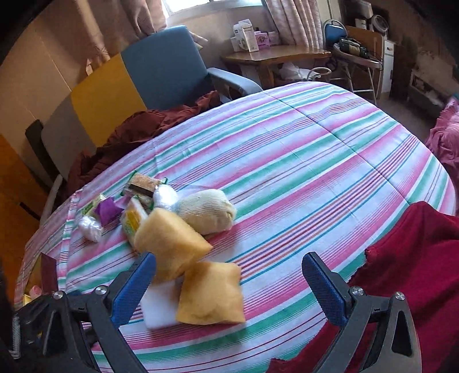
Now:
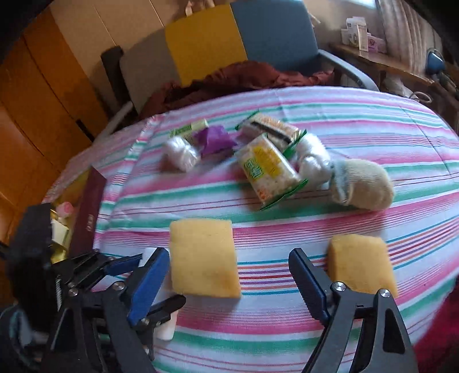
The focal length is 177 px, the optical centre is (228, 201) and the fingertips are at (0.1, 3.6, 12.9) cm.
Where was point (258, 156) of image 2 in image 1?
[130, 218]
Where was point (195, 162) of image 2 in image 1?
[100, 233]
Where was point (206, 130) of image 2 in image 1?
[99, 206]
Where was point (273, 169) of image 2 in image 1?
[137, 227]
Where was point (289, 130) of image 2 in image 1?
[152, 184]
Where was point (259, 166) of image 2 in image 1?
[131, 226]
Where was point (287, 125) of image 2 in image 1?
[152, 179]
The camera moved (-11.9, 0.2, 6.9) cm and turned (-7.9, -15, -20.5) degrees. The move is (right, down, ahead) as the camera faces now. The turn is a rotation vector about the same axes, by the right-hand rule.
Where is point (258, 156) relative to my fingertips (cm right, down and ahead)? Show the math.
Match in image 1: (130, 218)
Lens distortion: too large to triangulate
Depth ≈ 21.1 cm
Right of the camera ≈ 3.8 cm
Down from the camera ≈ -5.5 cm
Offset = (right, down, depth) - fingertips = (3.8, -5.5, 21.1) - (0.1, 3.6, 12.9) = (3.7, -9.1, 8.2) cm
Between the fingers? no
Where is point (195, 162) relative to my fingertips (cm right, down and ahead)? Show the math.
Match in image 1: (100, 233)
Lens distortion: too large to triangulate
Depth ≈ 25.9 cm
Right of the camera ≈ -5.0 cm
Down from the camera ≈ -5.8 cm
Offset = (right, down, depth) - fingertips = (-5.0, -5.8, 25.9) - (0.1, 3.6, 12.9) = (-5.1, -9.4, 13.0) cm
Between the fingers? no
